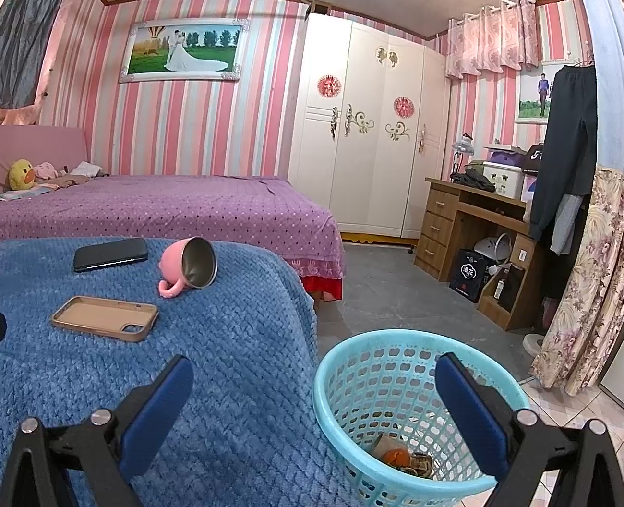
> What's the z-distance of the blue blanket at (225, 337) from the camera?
32.5 centimeters.
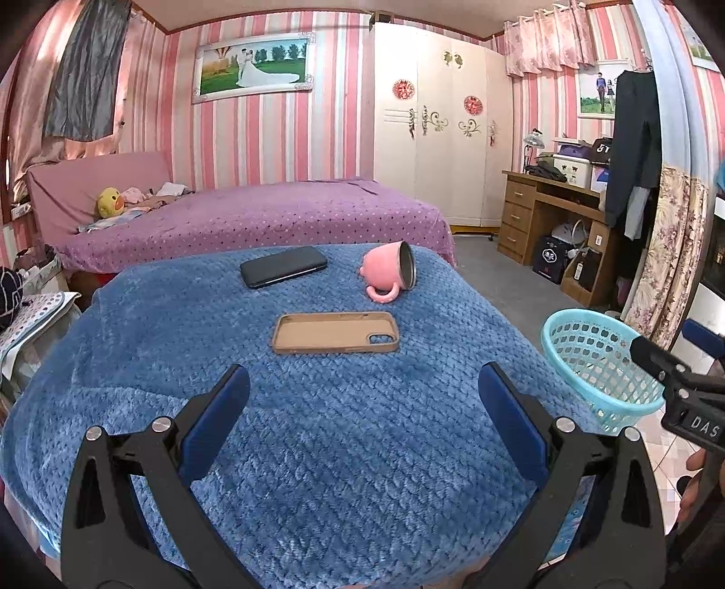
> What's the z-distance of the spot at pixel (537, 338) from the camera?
115.5 centimeters.
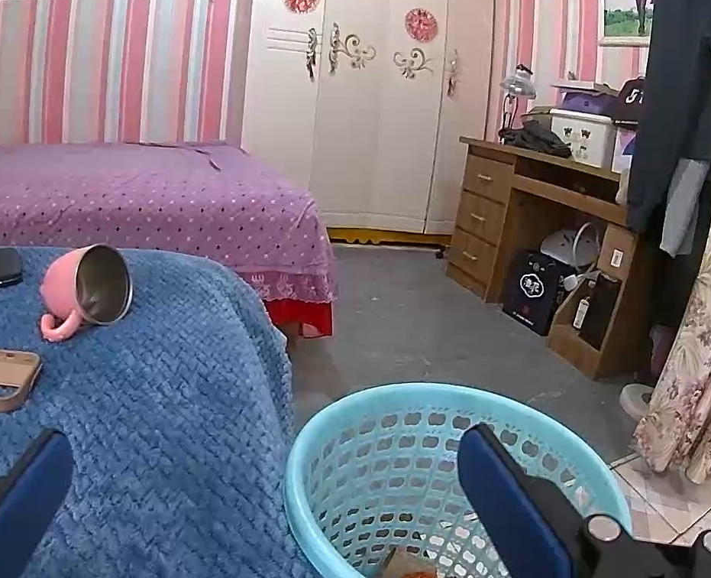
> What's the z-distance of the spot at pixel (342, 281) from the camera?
219.4 centimeters.
